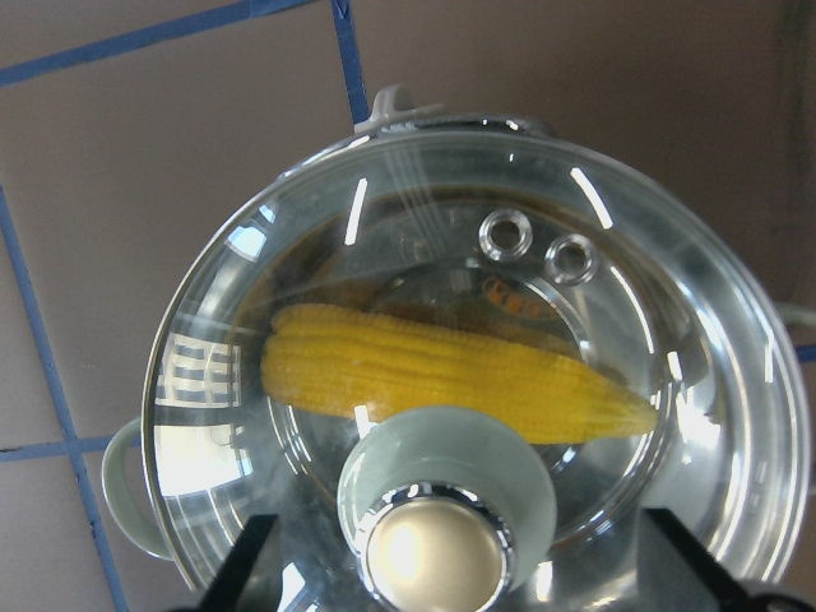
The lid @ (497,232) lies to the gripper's right.
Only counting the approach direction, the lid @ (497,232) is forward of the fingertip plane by 9.0 centimeters.
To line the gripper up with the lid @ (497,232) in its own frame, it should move 2.3 centimeters right and 8.1 centimeters up.
